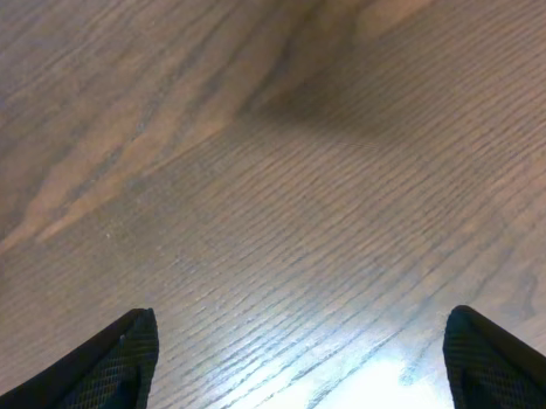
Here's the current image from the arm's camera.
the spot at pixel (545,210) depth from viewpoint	0.20 meters
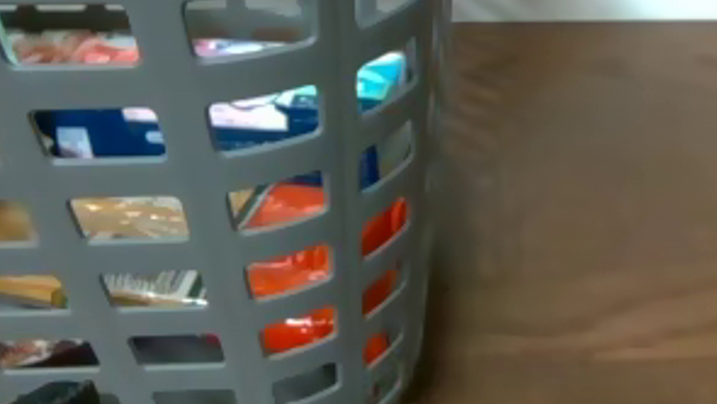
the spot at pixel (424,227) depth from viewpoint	0.23 meters
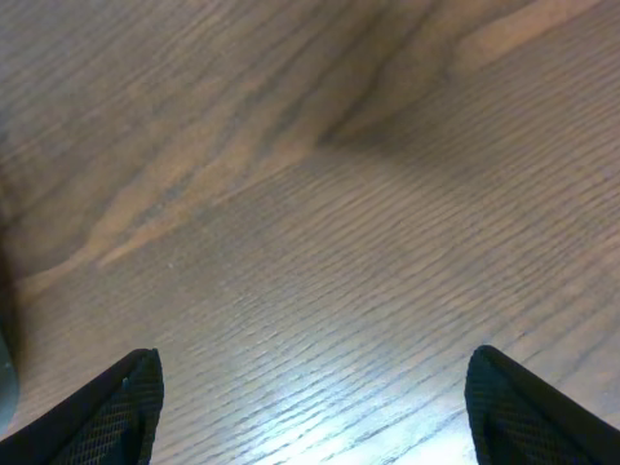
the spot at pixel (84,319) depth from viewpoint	0.24 meters
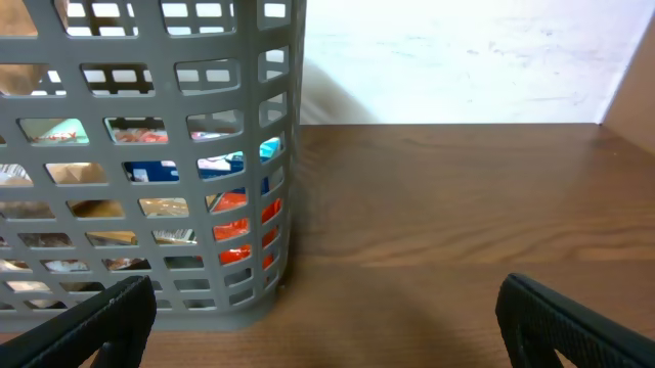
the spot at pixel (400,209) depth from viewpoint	0.41 meters
